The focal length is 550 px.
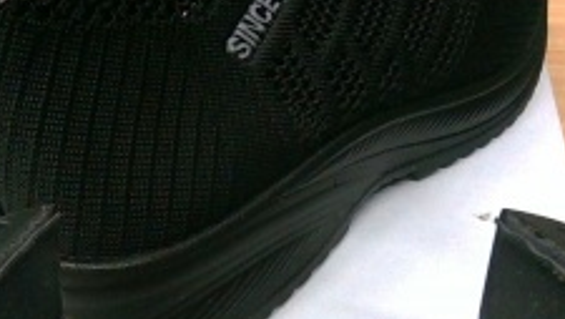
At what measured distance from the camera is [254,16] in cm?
15.0

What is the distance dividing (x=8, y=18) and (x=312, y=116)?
80 mm

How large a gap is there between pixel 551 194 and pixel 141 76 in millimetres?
146

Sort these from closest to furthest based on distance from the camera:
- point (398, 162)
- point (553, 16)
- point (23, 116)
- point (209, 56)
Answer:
1. point (23, 116)
2. point (209, 56)
3. point (398, 162)
4. point (553, 16)

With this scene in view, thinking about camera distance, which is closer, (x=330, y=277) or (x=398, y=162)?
(x=330, y=277)

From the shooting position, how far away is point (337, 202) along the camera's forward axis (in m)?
0.168

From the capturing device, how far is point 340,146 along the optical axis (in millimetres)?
161

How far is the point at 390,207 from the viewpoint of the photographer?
19.3 centimetres

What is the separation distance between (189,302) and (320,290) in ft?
0.152

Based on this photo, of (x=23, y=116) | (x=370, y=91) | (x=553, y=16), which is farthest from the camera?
(x=553, y=16)

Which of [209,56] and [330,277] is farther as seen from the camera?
[330,277]

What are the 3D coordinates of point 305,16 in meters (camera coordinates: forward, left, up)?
(0.159, -0.006, 0.040)

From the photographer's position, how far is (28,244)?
7.8 cm

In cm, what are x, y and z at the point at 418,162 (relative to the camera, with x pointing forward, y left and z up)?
(19.7, -4.6, -0.1)

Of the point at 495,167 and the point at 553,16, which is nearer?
the point at 495,167

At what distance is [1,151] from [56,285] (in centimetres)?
4.5

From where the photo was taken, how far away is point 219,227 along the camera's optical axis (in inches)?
5.33

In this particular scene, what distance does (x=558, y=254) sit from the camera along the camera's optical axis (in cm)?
8.5

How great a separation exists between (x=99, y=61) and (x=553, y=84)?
0.235 metres

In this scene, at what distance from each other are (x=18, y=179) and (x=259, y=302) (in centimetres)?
7.1

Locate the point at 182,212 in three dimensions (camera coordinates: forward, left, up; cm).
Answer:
(13.0, 2.4, -1.3)

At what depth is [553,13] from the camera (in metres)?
0.343

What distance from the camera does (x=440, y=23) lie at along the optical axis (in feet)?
0.618
